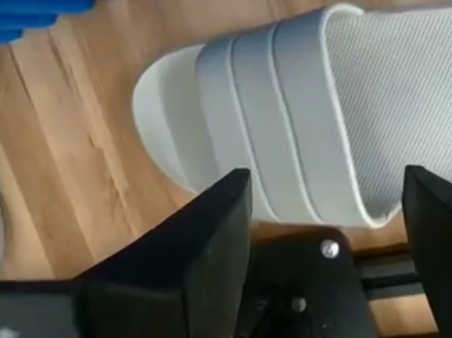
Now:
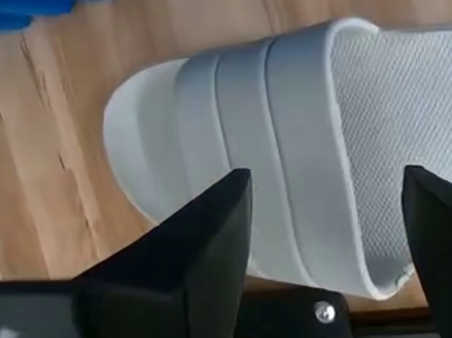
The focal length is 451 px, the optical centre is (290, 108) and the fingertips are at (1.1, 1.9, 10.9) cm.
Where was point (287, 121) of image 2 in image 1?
[294, 93]
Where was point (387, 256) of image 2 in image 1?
[380, 197]
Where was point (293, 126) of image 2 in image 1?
[300, 95]
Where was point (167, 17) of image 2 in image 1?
[179, 9]
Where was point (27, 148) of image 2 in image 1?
[58, 131]
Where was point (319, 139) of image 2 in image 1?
[321, 108]
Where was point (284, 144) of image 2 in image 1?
[293, 113]
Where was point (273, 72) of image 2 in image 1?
[279, 53]
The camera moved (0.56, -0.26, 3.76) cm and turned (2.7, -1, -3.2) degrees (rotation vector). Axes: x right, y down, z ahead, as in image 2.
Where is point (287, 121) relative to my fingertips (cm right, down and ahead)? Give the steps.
Same point in image 1: (294, 93)
Lens distortion: small
Corrected for the turn = (294, 93) rotated by (-2.7, 1, 3.2) degrees = (302, 115)
Parallax in x = 302 - 287 = 15 px
Pixels from centre = 302 - 290 = 12 px
Depth = (focal length * move right - pixels from centre * move ahead) / parallax = (451 * 0.56 - 12 * 3.76) / 15 = (252.56 - 45.12) / 15 = 207.44 / 15 = 13.8 cm
Right of the camera = (x - centre x) * depth / focal length = (287 - 290) * 13.8 / 451 = -0.1 cm
Down from the camera = (y - centre y) * depth / focal length = (121 - 108) * 13.8 / 451 = 0.4 cm
From the fingertips = (right, down, depth) - fingertips = (-0.1, 0.4, 13.8) - (1.1, 1.9, 10.9) = (-1.2, -1.5, 2.9) cm
Between the fingers? no
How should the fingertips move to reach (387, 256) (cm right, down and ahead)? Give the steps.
Same point in image 1: (380, 197)
Lens distortion: small
Corrected for the turn = (380, 197) rotated by (-2.7, 1, 3.2) degrees = (383, 225)
Parallax in y = 225 - 256 = -31 px
Pixels from centre = 225 - 108 = 117 px
Depth = (focal length * move down - pixels from centre * move ahead) / parallax = (451 * (-0.26) - 117 * 3.76) / (-31) = (-117.26 - 439.92) / (-31) = -557.18 / (-31) = 18.0 cm
Right of the camera = (x - centre x) * depth / focal length = (387 - 290) * 18.0 / 451 = 3.9 cm
Down from the camera = (y - centre y) * depth / focal length = (256 - 108) * 18.0 / 451 = 5.9 cm
From the fingertips = (right, down, depth) - fingertips = (3.9, 5.9, 18.0) - (1.1, 1.9, 10.9) = (2.8, 4.0, 7.1) cm
Between the fingers? no
